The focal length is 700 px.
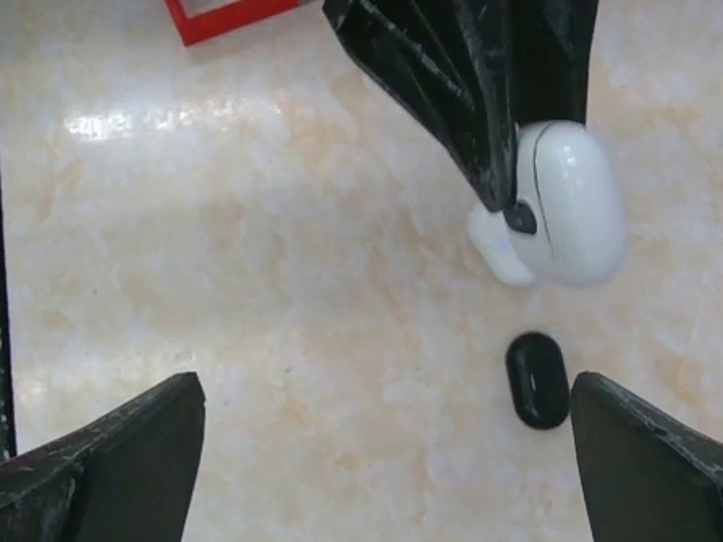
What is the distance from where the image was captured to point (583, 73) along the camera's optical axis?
21.1 cm

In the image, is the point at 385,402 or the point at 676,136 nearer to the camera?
the point at 385,402

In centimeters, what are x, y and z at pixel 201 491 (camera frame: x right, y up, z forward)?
(-10.3, -14.3, 45.7)

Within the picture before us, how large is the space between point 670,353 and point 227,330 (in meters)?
0.314

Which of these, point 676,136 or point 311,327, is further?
point 676,136

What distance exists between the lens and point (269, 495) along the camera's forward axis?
45.8cm

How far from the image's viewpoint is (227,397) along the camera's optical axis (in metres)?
0.468

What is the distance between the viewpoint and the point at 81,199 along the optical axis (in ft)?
1.591

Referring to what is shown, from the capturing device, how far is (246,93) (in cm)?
50.5

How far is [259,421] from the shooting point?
466 mm

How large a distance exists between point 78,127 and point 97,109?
1.8 centimetres

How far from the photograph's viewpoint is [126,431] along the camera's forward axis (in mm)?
107

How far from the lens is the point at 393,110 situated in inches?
20.02

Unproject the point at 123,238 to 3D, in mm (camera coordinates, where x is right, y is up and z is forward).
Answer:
(-159, 21, 482)

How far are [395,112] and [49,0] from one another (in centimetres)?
25.5

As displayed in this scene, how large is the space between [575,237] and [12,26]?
1.492 feet

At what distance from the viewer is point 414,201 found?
498 millimetres

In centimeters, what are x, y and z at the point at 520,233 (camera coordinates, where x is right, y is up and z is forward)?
(5.2, 1.2, 22.5)

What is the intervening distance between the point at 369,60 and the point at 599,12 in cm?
37.8

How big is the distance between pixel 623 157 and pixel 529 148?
0.340 m

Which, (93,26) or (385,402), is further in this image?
(93,26)
